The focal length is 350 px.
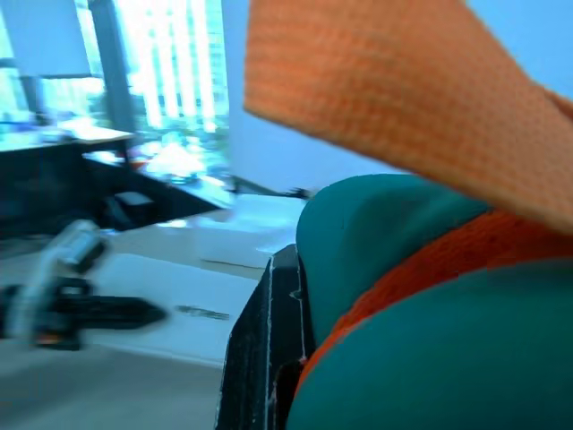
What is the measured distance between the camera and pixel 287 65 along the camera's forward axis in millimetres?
50

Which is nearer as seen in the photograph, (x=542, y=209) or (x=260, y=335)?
(x=542, y=209)

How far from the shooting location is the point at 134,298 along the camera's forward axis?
0.965 feet

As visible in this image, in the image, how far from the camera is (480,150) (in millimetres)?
44

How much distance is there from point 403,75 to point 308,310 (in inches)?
1.69

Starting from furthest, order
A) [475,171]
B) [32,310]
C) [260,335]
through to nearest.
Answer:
[32,310] → [260,335] → [475,171]

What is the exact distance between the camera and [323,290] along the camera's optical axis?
6.8cm

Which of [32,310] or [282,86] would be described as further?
[32,310]

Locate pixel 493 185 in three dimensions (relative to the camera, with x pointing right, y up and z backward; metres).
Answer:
(0.026, 0.004, -0.043)

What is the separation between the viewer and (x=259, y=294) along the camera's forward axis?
7.5cm

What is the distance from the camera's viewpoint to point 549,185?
4.4 cm

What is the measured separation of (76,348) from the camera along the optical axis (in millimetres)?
279

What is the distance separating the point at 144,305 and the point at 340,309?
26.9 cm

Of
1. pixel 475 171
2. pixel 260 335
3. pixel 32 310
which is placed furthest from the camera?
pixel 32 310

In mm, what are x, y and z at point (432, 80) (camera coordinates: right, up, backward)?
(19, 17, -44)

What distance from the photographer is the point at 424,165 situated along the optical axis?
0.142 feet

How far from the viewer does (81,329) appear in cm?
27.6

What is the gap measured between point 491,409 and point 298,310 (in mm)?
33

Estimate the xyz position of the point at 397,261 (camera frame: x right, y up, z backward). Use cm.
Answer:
(2.0, -0.8, -6.1)

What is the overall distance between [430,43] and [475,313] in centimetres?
3.6

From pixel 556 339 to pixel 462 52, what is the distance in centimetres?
3.8

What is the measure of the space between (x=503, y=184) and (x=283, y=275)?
1.83 inches

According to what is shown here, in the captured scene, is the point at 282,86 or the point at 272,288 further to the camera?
the point at 272,288
